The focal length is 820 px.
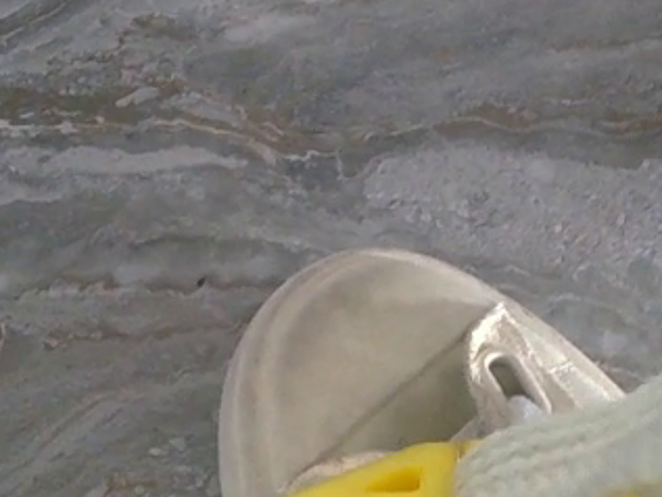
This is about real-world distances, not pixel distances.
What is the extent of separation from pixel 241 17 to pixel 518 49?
12.0 centimetres

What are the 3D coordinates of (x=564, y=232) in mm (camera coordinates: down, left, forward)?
(-5, -81, 276)

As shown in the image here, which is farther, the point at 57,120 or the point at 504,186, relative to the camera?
the point at 57,120

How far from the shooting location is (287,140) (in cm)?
31.0

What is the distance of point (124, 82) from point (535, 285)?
0.598ft

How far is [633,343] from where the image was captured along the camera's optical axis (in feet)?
0.815

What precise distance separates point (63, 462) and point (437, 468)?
18.5 cm

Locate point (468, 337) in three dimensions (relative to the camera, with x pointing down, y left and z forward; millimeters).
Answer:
(21, -33, 194)

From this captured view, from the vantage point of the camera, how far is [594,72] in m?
0.323

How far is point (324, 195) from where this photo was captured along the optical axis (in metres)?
0.293

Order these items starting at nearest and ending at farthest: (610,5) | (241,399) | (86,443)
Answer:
(241,399)
(86,443)
(610,5)

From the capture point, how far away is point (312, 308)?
8.10 inches

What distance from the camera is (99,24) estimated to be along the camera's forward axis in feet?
1.180

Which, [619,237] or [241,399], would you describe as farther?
[619,237]

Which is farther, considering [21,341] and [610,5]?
[610,5]

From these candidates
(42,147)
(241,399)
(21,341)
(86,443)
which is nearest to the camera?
(241,399)

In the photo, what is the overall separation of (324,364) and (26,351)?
11.4 centimetres

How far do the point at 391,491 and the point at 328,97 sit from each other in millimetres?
256

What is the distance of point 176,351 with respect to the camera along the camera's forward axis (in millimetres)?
261

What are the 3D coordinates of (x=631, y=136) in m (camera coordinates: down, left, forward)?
(-0.042, -0.115, 0.299)

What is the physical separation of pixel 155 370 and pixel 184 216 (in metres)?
0.059

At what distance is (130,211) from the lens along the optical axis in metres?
0.295

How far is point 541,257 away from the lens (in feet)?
0.887
